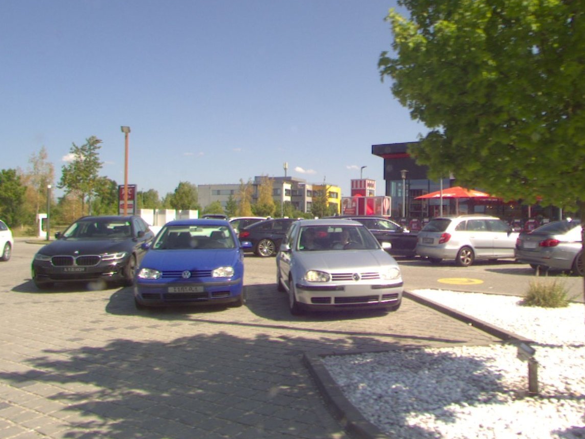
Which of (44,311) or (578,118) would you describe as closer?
(578,118)

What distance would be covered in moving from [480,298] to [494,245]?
6567 millimetres

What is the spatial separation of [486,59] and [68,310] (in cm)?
780

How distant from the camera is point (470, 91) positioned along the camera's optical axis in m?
2.82

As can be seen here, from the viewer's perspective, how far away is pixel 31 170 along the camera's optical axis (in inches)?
2363

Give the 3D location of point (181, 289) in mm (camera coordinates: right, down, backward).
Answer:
(-1647, 1017, -7805)

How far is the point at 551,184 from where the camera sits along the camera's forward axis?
302 cm

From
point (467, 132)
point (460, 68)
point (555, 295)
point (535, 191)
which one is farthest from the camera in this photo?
point (555, 295)

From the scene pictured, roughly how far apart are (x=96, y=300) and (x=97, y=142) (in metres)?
25.1

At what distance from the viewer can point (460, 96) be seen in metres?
2.82

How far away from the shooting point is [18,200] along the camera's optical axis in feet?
152

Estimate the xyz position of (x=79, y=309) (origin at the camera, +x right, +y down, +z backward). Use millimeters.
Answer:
(-3362, 1386, -8462)

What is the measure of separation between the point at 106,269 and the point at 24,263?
7222mm

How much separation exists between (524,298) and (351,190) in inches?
1015

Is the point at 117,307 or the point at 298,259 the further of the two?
the point at 117,307

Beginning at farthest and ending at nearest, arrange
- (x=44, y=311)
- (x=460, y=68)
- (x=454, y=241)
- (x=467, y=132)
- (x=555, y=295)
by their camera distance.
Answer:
(x=454, y=241) → (x=44, y=311) → (x=555, y=295) → (x=467, y=132) → (x=460, y=68)

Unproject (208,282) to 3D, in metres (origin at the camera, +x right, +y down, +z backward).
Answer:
(-1.27, 0.92, -7.88)

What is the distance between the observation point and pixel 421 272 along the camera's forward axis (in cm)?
1324

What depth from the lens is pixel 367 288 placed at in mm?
7115

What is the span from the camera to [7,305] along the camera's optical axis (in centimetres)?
905

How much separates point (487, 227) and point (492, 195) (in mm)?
12469

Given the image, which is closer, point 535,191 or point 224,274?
point 535,191

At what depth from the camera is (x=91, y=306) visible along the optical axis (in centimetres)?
885
